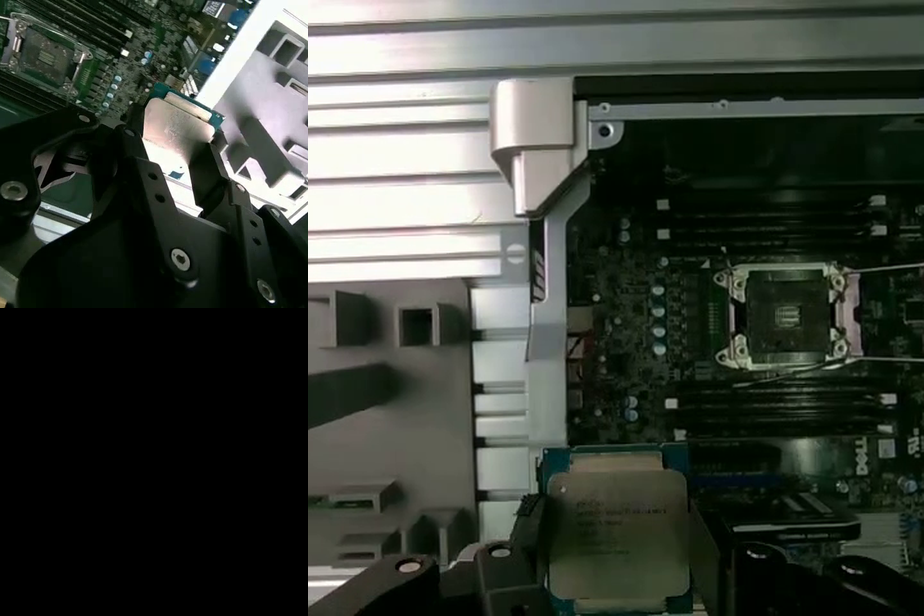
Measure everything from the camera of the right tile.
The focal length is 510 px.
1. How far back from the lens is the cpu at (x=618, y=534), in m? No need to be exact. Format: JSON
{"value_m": 0.15}
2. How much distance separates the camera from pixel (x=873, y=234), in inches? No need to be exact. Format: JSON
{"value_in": 14}
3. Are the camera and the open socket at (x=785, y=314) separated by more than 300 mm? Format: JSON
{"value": true}
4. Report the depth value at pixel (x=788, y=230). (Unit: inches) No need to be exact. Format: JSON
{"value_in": 14}
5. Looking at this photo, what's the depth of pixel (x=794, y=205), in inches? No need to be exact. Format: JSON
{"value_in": 14}
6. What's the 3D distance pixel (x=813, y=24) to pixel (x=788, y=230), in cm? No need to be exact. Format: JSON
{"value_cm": 16}
